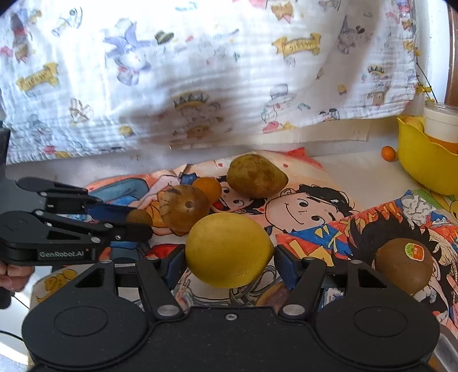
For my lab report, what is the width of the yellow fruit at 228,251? 2.0 inches
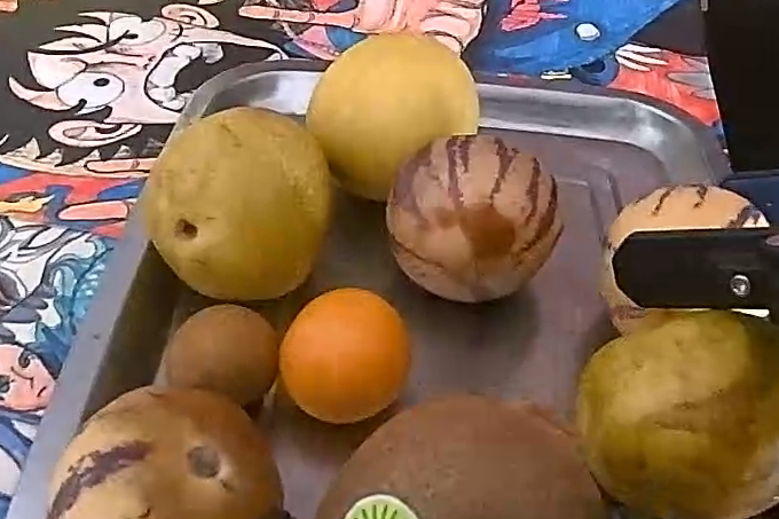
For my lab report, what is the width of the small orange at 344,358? 1.3 inches
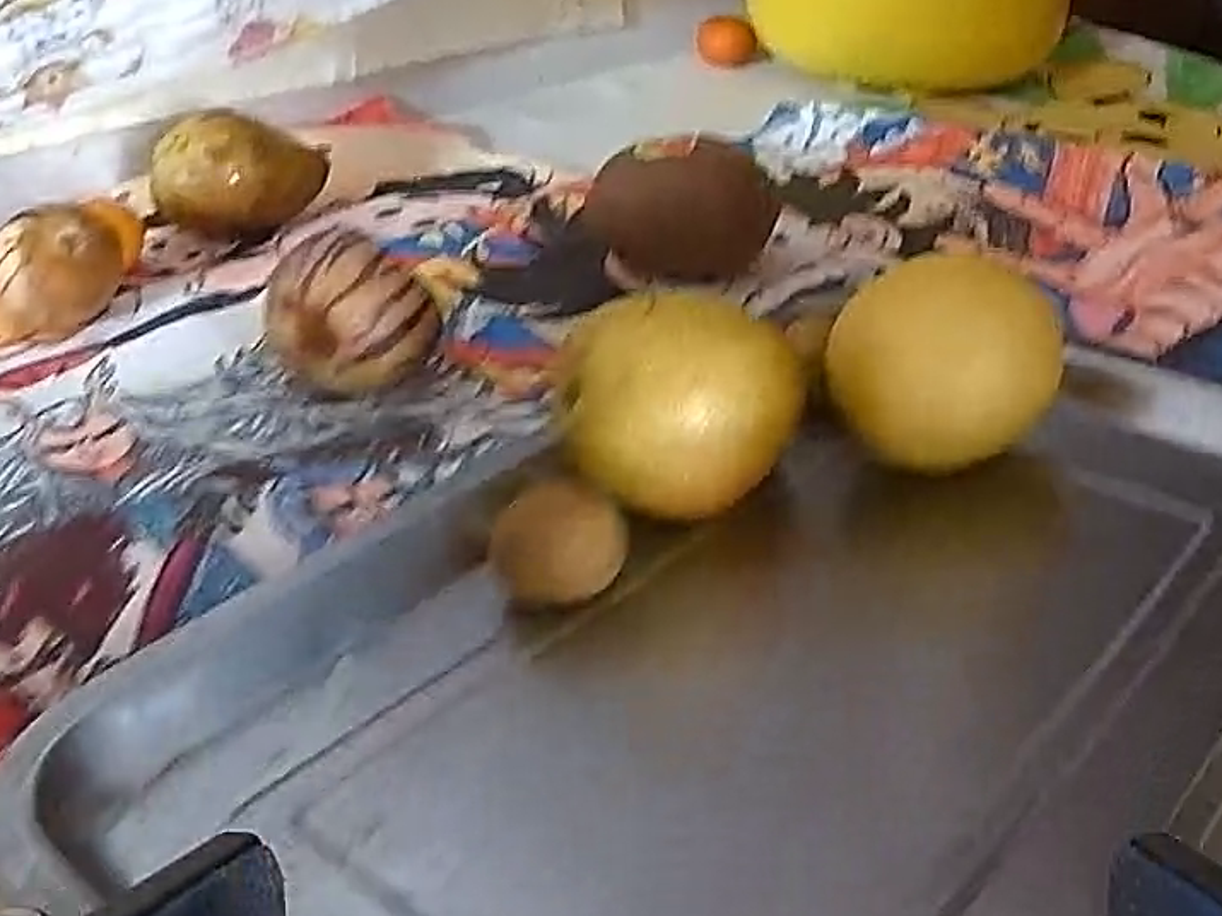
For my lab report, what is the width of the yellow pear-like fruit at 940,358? 2.4 inches
